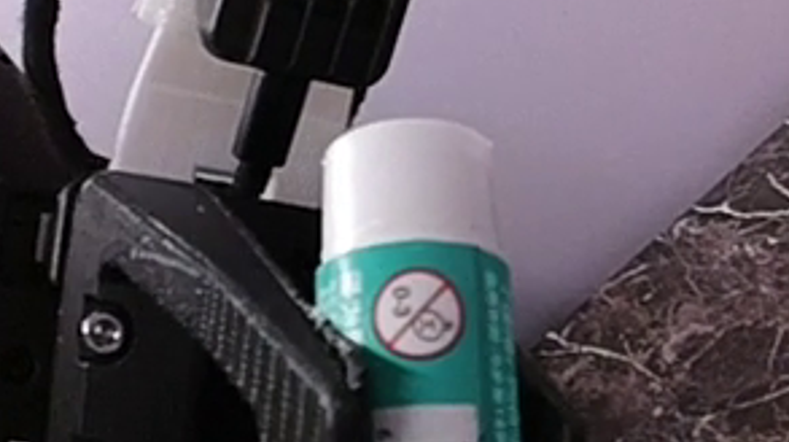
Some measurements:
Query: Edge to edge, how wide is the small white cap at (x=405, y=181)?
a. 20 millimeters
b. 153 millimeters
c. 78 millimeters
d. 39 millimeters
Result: a
